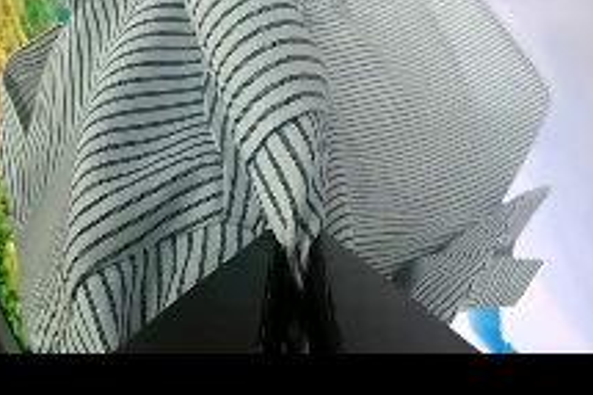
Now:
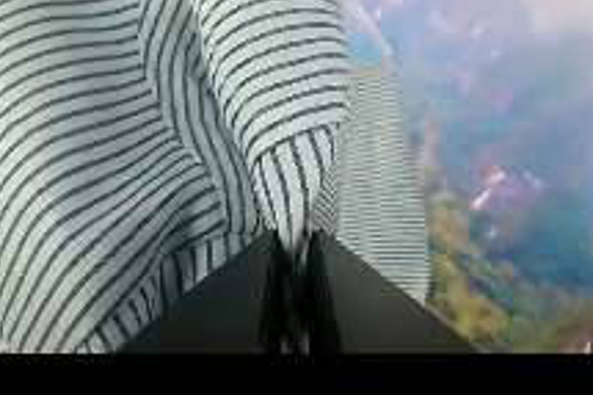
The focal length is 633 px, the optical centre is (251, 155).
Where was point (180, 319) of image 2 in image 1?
on the gripper
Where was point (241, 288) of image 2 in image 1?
on the gripper
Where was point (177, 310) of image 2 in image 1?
on the gripper
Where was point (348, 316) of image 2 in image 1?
on the gripper
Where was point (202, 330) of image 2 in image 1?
on the gripper
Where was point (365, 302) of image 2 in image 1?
on the gripper
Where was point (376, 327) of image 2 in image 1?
on the gripper
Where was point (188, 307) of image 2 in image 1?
on the gripper
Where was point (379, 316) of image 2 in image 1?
on the gripper
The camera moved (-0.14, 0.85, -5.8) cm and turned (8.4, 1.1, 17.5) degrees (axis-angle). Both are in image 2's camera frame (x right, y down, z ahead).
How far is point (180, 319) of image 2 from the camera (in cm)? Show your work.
Same point in image 1: it moves with the camera, so can't triangulate
Depth ≈ 11.2 cm
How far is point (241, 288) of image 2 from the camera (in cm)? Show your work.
Same point in image 1: it moves with the camera, so can't triangulate
Depth ≈ 12.7 cm
